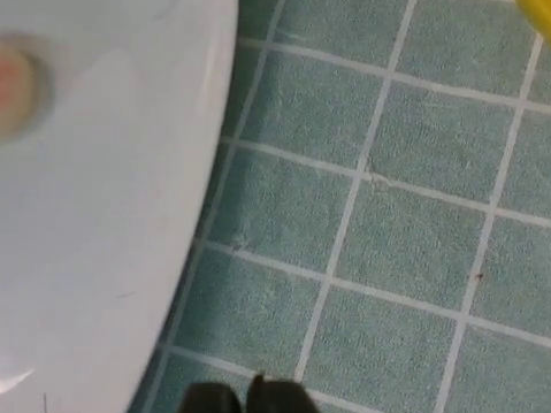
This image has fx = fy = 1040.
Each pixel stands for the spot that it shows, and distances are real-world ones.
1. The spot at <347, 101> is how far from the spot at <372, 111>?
0.9 cm.
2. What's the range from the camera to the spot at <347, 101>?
38.0 cm.
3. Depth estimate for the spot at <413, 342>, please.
35.4 cm.
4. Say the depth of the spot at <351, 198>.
37.1 cm.
